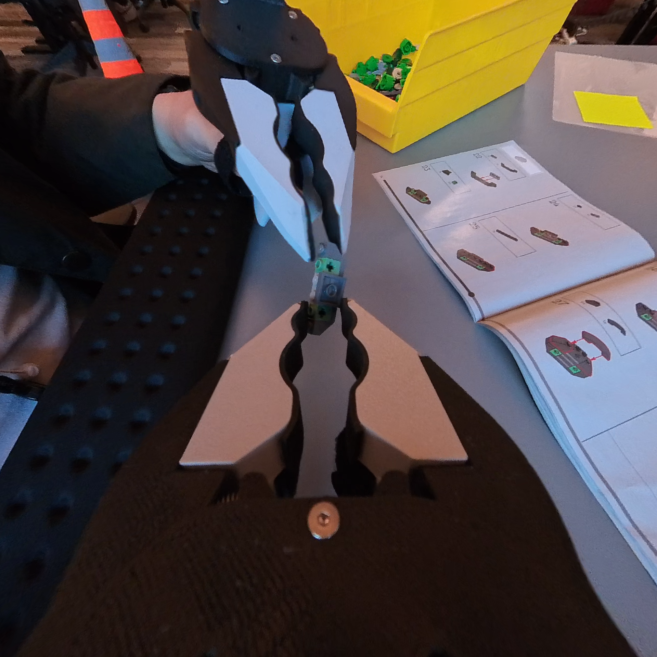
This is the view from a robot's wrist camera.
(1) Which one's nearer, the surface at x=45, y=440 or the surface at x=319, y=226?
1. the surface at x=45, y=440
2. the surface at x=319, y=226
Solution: 1.
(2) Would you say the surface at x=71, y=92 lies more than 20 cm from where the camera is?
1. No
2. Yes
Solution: 2.
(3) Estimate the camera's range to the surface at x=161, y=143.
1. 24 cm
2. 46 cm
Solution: 1.
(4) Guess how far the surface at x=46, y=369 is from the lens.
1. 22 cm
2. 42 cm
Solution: 1.
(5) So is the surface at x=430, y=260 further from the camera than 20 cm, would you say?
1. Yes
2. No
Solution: 1.
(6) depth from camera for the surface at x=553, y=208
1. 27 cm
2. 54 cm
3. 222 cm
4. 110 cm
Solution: 1.
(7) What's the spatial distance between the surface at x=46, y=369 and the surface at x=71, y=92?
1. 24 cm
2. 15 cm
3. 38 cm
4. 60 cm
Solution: 1.
